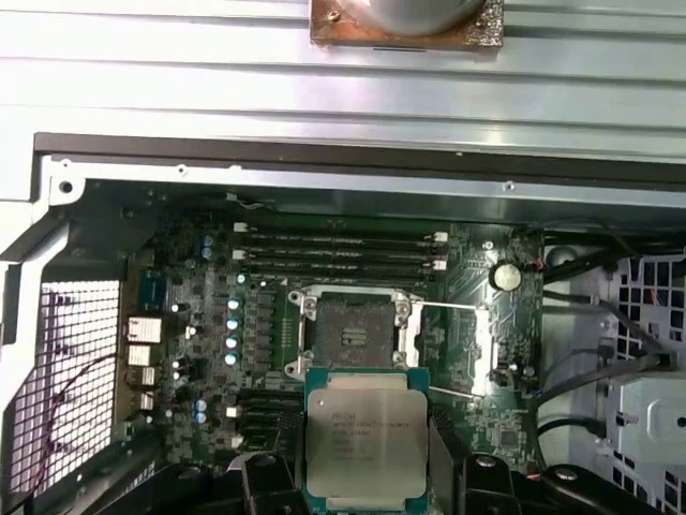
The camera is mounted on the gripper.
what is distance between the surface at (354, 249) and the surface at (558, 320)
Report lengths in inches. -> 6.8 inches
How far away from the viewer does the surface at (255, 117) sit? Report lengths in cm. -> 35.2 centimetres
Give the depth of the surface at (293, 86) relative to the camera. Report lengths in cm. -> 35.2 centimetres
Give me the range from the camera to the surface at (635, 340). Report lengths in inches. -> 12.1 inches
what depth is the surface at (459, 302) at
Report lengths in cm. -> 32.4 centimetres
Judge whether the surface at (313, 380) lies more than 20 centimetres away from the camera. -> No
